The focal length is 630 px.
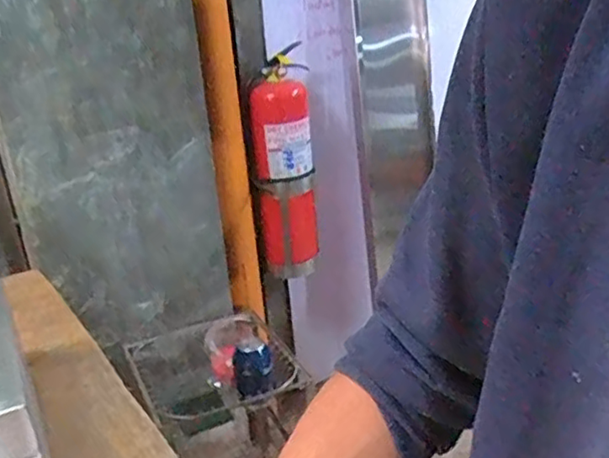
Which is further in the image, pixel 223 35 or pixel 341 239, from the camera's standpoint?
pixel 341 239

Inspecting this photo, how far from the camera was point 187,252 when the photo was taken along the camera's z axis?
1.469m

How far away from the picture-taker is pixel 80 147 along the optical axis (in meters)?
1.269

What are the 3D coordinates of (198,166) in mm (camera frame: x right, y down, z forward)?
(-242, -143, 1442)

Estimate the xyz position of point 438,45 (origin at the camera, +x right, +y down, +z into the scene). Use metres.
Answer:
(0.396, -0.542, 1.867)

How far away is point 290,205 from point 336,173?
22.6cm

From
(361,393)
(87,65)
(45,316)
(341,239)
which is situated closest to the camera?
(361,393)

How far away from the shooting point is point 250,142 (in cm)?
158.1

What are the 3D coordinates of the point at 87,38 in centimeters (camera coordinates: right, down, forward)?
(-42.4, -37.1, 123.4)

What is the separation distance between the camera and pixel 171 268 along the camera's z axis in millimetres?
1453

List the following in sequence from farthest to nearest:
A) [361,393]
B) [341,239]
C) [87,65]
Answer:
[341,239] > [87,65] > [361,393]

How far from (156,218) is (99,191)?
0.474ft

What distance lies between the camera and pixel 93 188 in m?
1.305

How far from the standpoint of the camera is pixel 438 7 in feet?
6.056

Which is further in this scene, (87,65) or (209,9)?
(209,9)

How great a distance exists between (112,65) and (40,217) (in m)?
0.337

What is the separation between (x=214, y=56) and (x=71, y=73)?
340 mm

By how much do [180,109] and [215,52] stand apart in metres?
0.171

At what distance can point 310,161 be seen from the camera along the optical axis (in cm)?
163.9

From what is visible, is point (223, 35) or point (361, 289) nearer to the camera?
point (223, 35)

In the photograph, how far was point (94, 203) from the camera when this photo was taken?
131.5 centimetres

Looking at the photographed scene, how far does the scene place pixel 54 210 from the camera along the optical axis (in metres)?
1.279

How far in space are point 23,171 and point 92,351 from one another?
0.442 meters
